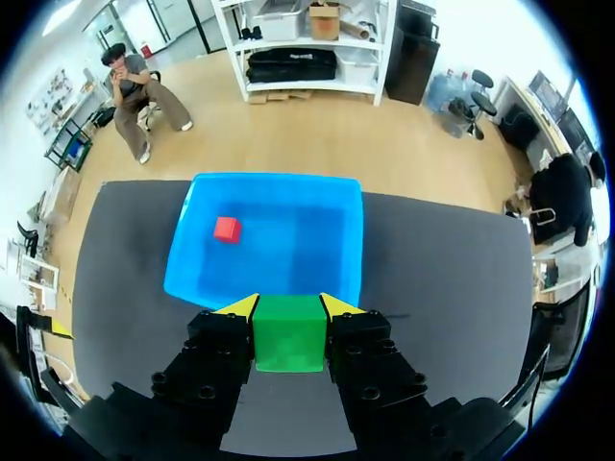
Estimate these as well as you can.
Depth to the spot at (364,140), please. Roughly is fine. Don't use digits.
One hundred twenty-five centimetres.
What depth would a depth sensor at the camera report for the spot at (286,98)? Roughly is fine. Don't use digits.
One hundred forty-three centimetres.
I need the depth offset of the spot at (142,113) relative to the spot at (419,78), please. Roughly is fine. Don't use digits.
Forty-three centimetres.
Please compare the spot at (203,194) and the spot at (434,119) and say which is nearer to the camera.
The spot at (203,194).
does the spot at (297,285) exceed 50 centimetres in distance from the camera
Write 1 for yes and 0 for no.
0
